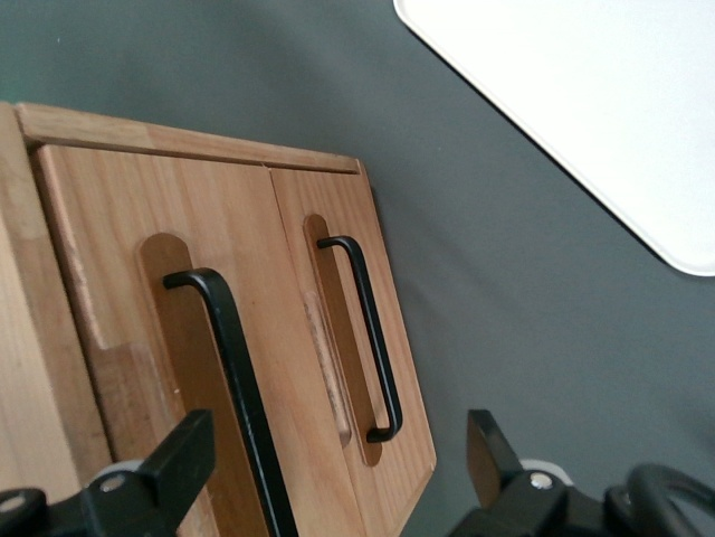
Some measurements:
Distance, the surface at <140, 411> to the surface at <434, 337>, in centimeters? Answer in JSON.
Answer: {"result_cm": 32}
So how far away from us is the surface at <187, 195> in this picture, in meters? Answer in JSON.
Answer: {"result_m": 0.24}
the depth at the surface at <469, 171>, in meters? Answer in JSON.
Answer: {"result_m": 0.41}
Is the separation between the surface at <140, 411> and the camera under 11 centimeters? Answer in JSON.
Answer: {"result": false}
